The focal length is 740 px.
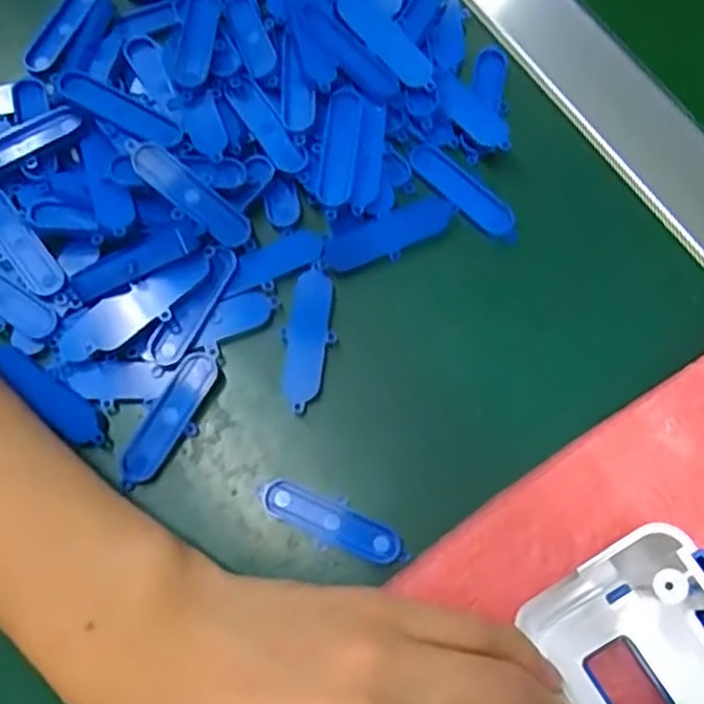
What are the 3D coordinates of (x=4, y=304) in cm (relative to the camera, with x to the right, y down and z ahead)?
(-13.8, -1.9, 29.5)

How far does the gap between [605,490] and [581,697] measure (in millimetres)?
69

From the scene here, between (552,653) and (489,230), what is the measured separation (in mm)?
160

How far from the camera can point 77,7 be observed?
0.34 metres

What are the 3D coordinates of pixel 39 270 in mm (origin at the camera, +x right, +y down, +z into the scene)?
(-124, -32, 296)

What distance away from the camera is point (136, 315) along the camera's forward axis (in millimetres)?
284

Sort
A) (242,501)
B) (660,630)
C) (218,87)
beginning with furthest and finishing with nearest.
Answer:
(218,87)
(242,501)
(660,630)

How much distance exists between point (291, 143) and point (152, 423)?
12.4cm

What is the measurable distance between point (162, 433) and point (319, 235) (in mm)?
99

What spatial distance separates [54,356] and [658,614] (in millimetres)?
235

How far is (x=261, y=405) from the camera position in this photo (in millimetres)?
286

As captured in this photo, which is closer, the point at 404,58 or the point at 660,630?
the point at 660,630

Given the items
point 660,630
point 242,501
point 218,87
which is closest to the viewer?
point 660,630

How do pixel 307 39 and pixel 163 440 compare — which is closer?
pixel 163 440

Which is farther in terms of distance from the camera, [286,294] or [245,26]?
[245,26]

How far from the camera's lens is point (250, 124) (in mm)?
306

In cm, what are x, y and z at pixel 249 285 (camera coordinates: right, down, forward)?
(-4.1, -2.6, 29.5)

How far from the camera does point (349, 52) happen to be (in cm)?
31.3

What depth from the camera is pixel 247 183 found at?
30.3 centimetres

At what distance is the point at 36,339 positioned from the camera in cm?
29.1

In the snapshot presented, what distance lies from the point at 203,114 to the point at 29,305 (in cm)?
10.4

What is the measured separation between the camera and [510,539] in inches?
10.20

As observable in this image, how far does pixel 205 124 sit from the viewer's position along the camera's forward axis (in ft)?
0.99
